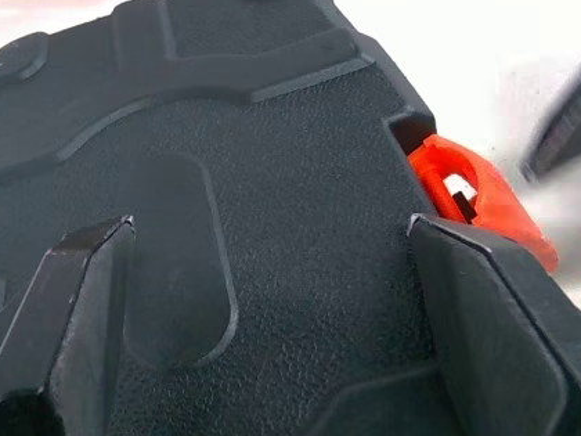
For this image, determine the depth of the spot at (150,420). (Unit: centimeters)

8.9 cm.

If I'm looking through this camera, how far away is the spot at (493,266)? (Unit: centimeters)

7.5 cm.

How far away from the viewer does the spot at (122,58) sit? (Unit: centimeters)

16.0 cm.

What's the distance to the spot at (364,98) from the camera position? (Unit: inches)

5.0 in.

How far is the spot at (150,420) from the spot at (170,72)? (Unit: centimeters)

9.4 cm.

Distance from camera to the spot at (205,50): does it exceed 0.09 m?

Yes.

